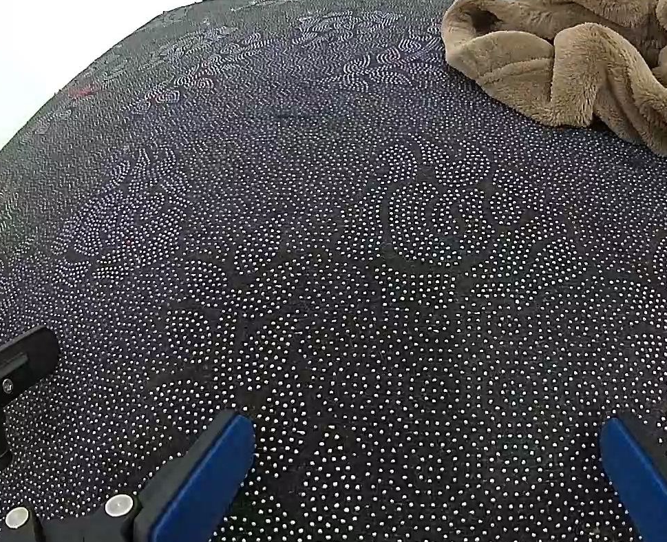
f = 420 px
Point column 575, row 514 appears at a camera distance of 83 mm.
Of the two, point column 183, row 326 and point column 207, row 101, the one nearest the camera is point column 183, row 326.
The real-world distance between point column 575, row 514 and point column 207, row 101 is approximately 287 mm.
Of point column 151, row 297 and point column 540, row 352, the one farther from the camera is point column 151, row 297.
